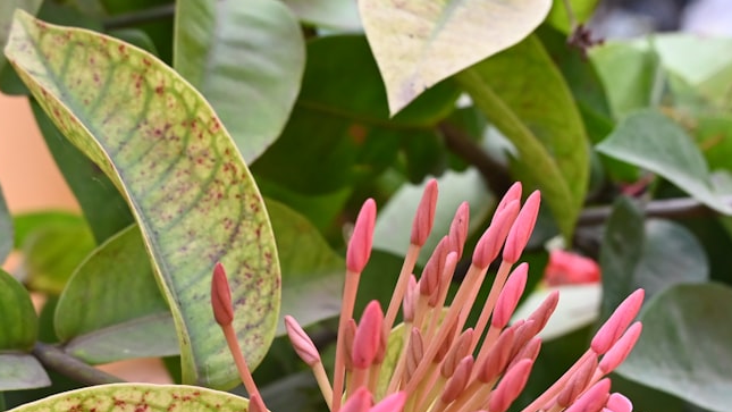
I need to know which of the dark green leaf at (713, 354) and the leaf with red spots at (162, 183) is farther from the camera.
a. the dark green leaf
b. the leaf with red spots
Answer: a.
